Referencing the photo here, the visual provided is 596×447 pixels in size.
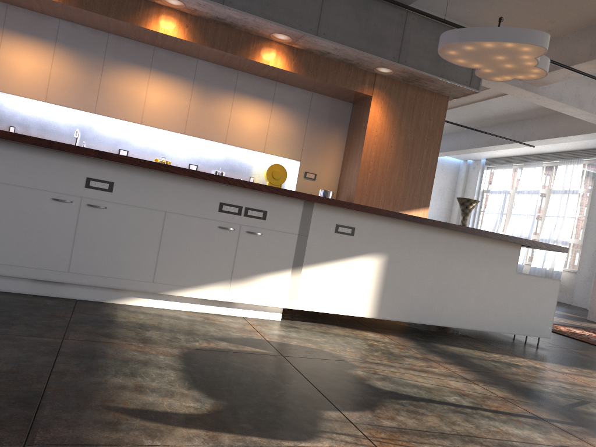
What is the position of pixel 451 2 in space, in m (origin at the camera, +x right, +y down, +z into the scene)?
(1.72, -3.05, 6.75)

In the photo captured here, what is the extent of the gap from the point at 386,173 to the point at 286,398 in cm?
458

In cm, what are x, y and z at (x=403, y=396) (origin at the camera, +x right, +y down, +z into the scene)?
(41, 78, 249)

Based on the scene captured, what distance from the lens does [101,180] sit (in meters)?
3.28

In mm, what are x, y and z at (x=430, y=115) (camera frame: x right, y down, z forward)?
(1406, -1519, 6565)

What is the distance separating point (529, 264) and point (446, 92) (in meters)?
9.46

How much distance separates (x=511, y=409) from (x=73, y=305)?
2.58m

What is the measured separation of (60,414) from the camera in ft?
5.34

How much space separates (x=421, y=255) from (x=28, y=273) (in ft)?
9.25

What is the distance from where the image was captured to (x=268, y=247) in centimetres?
372

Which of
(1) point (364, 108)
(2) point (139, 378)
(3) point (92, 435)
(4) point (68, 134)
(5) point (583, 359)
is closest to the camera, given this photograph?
(3) point (92, 435)

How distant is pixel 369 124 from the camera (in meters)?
6.26

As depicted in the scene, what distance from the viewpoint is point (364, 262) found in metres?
4.02

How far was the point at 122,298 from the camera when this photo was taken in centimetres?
344

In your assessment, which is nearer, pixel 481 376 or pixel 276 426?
pixel 276 426

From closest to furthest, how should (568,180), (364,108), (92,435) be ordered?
(92,435) → (364,108) → (568,180)

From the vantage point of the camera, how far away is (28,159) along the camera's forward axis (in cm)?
312

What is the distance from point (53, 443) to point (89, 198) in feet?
6.96

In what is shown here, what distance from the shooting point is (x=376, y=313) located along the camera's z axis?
4.09 metres

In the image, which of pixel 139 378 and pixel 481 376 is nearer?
pixel 139 378

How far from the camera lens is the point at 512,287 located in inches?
180

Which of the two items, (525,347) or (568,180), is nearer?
(525,347)

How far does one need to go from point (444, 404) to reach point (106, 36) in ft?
17.2
